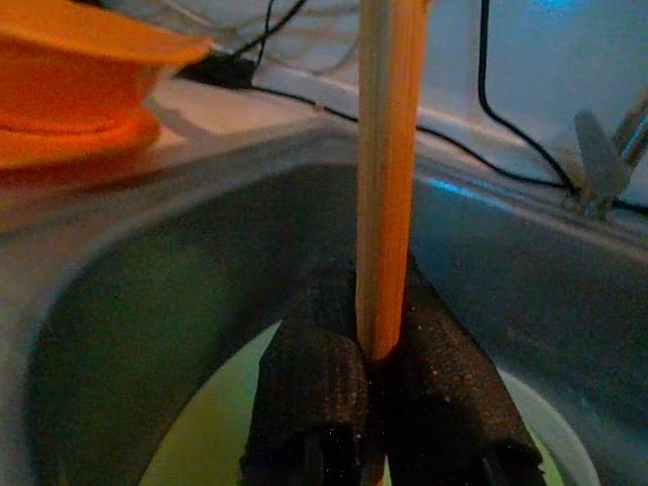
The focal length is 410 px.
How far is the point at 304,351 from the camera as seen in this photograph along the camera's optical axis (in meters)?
0.06

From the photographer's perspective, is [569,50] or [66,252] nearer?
[66,252]

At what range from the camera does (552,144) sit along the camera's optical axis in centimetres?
38.8

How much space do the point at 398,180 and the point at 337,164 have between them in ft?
0.96

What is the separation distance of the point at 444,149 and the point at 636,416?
0.29 m

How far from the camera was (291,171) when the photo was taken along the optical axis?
0.31 meters

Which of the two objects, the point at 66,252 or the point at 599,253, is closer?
the point at 66,252

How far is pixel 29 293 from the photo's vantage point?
5.30 inches

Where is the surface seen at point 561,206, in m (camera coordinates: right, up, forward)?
(0.211, 0.028, 0.355)

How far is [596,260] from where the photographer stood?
1.077 feet

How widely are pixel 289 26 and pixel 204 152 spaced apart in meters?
0.24

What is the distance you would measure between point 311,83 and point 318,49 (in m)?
0.04

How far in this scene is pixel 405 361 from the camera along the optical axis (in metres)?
0.06

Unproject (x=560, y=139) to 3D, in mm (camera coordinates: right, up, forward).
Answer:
(227, 94, 384)

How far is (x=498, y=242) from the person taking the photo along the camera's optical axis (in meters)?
0.36

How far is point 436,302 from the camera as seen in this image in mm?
69

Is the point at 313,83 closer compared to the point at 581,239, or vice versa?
the point at 581,239

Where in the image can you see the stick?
(385, 181)
